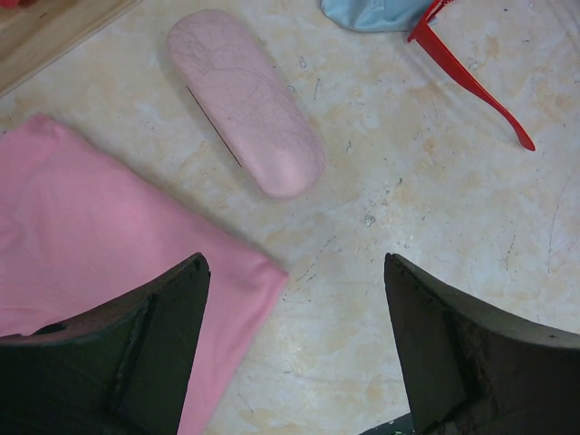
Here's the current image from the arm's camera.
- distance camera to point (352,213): 29.9 cm
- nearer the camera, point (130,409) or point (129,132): point (130,409)
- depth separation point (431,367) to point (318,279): 19.7 cm
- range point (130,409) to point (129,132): 25.1 cm
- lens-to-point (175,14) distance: 29.2 cm
